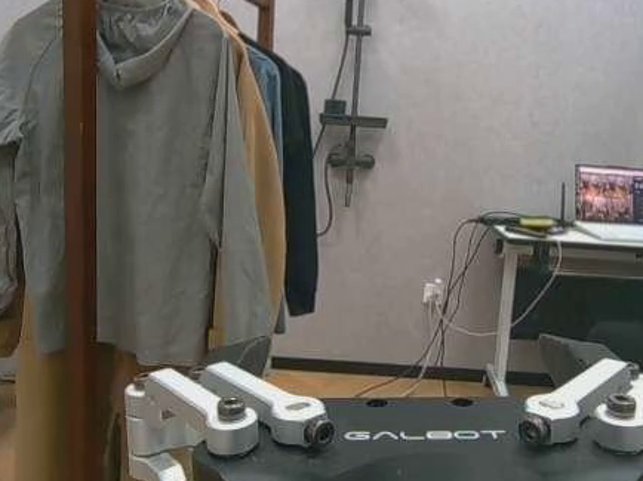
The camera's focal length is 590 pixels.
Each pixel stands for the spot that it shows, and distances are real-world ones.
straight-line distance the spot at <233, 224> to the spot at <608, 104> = 1.97 metres
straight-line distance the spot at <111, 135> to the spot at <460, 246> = 1.73 metres
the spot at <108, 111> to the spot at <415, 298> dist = 1.75 metres
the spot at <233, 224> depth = 1.05 metres
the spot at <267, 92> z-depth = 1.29 metres
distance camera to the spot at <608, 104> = 2.35 metres
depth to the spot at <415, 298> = 2.57 metres
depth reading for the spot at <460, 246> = 2.51 metres
